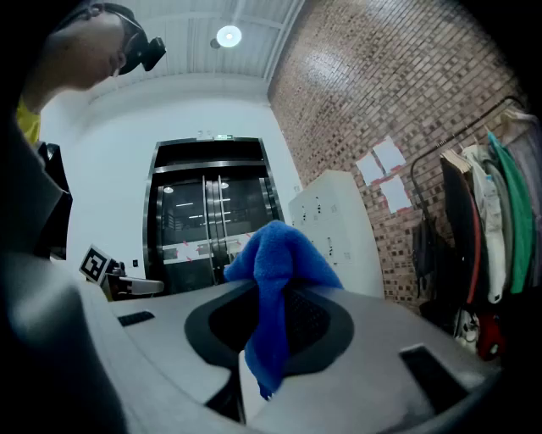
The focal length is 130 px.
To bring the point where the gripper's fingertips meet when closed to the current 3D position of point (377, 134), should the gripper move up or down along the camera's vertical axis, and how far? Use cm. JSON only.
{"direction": "up", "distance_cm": 84.4}

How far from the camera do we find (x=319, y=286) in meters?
0.088

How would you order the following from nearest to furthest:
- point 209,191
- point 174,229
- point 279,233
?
point 279,233 → point 174,229 → point 209,191

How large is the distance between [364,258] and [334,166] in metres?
1.164

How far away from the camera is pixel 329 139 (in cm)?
150.8

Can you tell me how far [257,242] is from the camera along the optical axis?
9.9 cm

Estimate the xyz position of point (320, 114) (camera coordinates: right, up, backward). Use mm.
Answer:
(728, 1484, -1539)

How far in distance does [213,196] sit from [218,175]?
38.4 centimetres

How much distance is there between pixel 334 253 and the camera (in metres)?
1.187

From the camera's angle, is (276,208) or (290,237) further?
(276,208)

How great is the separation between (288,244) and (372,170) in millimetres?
1494

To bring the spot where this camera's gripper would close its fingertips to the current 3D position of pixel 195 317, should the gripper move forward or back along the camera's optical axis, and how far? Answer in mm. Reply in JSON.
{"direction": "back", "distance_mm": 61}

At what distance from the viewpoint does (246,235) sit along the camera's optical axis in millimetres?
1901

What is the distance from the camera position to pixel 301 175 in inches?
88.11

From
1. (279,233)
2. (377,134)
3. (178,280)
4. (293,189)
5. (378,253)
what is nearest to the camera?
(279,233)

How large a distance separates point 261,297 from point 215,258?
181.3 centimetres

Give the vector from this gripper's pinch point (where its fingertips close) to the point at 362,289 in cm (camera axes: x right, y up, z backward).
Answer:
(83.4, -62.5, -80.7)

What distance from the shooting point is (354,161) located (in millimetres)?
1248

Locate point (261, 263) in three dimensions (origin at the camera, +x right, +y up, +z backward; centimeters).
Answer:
(-0.7, -3.6, -9.1)

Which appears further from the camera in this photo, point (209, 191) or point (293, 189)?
point (293, 189)

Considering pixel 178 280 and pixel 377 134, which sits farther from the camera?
pixel 178 280

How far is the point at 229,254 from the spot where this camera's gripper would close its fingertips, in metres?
1.794

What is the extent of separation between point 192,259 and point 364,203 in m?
2.278

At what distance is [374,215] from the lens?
112.2 centimetres

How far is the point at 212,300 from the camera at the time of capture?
2.37 inches

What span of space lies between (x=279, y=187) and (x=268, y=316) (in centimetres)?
207.7

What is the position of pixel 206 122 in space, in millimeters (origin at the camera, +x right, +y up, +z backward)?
(-1369, 1937, -2189)
